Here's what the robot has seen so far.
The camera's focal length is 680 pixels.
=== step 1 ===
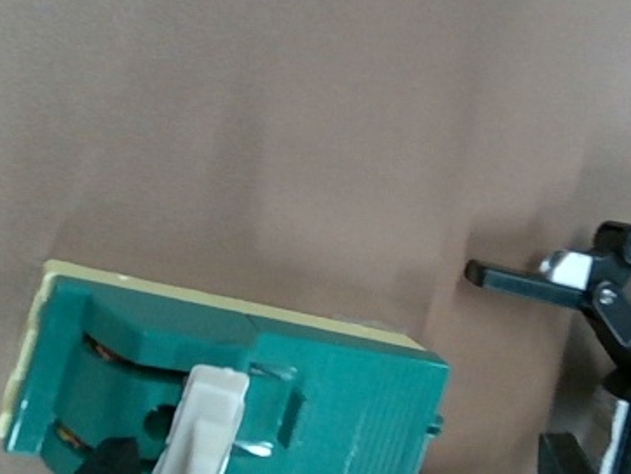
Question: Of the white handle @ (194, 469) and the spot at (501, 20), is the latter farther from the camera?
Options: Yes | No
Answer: Yes

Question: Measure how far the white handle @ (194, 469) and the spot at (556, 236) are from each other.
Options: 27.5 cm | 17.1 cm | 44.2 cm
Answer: 17.1 cm

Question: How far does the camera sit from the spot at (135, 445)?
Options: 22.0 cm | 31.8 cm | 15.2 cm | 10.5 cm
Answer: 15.2 cm

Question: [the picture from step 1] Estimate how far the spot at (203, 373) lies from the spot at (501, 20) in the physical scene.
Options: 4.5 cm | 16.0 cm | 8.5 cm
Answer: 16.0 cm

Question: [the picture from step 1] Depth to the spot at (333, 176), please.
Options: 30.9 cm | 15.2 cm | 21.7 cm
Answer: 21.7 cm

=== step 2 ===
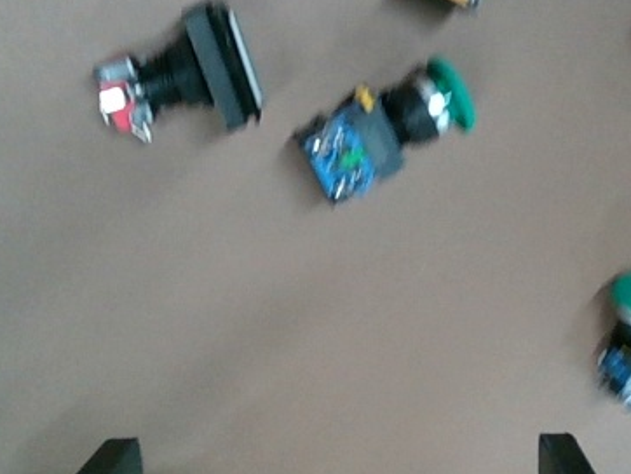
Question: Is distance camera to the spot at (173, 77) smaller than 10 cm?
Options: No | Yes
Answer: No

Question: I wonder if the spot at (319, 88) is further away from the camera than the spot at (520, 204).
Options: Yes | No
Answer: No

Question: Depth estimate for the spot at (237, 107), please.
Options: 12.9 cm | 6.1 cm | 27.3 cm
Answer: 27.3 cm

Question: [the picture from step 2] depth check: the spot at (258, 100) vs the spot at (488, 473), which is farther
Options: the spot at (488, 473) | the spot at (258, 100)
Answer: the spot at (488, 473)

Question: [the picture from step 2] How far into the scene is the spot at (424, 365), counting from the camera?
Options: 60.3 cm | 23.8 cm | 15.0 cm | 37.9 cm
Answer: 37.9 cm

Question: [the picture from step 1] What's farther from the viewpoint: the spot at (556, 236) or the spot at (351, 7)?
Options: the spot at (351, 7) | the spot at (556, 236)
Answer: the spot at (556, 236)

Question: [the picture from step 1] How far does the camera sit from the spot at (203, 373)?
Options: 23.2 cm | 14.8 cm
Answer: 14.8 cm

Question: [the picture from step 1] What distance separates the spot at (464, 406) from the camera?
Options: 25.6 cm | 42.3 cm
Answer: 25.6 cm

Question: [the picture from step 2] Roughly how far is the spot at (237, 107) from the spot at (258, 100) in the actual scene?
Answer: 1.0 cm

